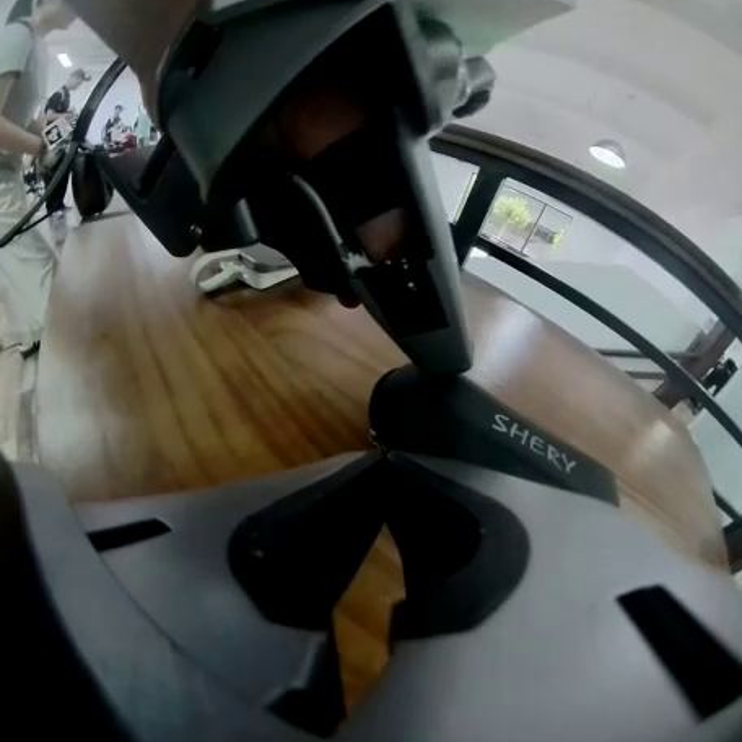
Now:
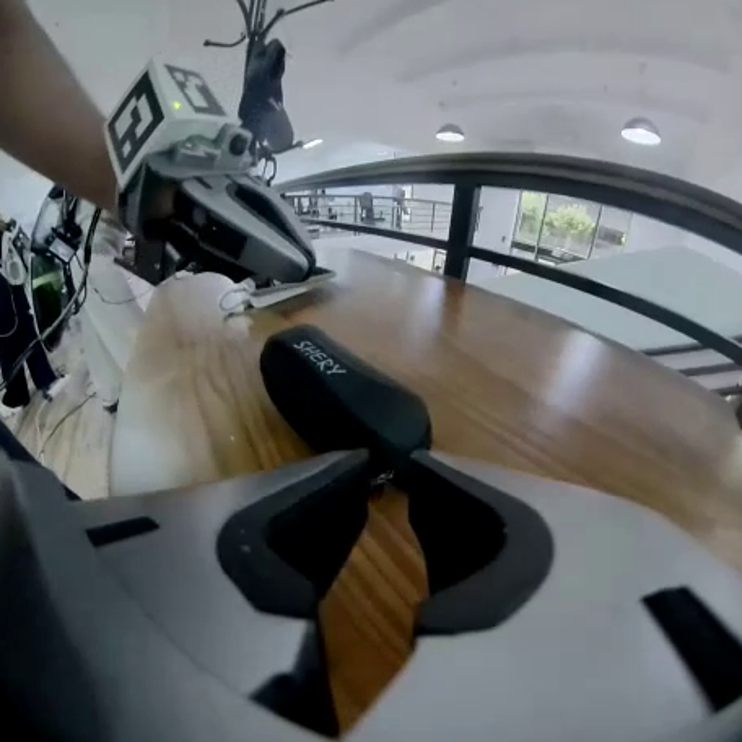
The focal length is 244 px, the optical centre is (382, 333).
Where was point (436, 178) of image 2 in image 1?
[461, 152]
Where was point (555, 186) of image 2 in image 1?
[590, 206]
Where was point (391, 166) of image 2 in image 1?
hidden
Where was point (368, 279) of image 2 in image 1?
hidden
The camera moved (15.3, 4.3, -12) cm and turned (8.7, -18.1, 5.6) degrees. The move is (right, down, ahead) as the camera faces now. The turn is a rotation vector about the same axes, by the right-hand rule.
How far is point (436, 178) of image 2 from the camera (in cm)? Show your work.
In image 1: (461, 152)
Lens distortion: too large to triangulate
Depth ≈ 59.3 cm
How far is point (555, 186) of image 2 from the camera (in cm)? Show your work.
In image 1: (590, 206)
Lens distortion: too large to triangulate
Depth ≈ 38.9 cm
